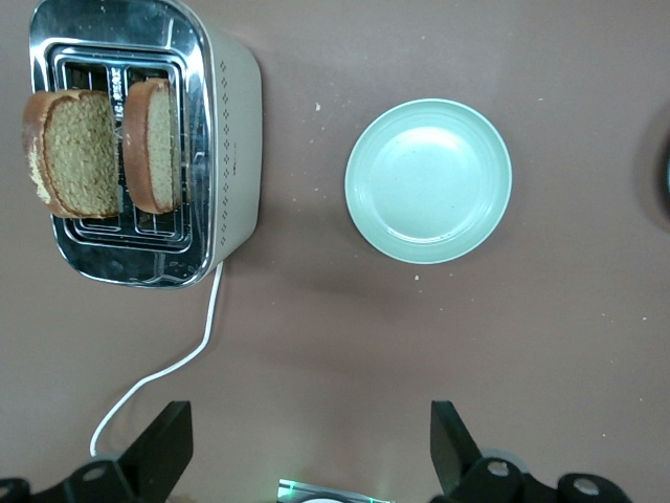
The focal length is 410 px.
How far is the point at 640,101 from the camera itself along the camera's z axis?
1.536ft

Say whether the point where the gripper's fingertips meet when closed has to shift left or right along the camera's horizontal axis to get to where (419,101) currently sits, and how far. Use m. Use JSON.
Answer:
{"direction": "right", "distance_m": 0.102}

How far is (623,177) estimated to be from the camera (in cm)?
49.4

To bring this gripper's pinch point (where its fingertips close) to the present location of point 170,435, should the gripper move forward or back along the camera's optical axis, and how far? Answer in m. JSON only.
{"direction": "back", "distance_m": 0.034}

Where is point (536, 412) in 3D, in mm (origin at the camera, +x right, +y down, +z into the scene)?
(295, 233, 600)

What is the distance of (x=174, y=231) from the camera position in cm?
36.8

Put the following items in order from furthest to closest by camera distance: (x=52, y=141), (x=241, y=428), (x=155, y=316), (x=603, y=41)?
(x=241, y=428) → (x=155, y=316) → (x=603, y=41) → (x=52, y=141)

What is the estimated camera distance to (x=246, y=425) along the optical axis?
64.7cm

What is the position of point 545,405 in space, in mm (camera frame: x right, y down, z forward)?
(307, 220, 595)

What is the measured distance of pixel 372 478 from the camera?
0.660m

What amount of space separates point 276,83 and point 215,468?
0.614m

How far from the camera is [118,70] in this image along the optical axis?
12.84 inches

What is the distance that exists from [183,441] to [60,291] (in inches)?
22.82

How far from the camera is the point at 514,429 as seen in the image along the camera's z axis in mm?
612

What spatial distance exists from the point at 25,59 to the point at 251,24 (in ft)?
0.961

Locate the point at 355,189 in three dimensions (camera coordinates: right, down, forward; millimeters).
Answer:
(21, -83, 507)

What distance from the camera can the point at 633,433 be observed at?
59.8 cm

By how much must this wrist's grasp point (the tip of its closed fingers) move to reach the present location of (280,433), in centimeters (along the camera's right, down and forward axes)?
(-8.3, 22.1, 48.2)

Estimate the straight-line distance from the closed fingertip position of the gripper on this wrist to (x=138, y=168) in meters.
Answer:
0.233

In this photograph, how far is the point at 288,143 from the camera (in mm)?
511

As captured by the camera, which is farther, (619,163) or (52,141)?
(619,163)

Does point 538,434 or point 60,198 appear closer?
point 60,198

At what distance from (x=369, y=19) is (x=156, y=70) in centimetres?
26.0

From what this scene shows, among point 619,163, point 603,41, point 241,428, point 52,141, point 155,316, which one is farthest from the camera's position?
point 241,428

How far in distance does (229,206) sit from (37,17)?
0.685 feet

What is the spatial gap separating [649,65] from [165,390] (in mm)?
779
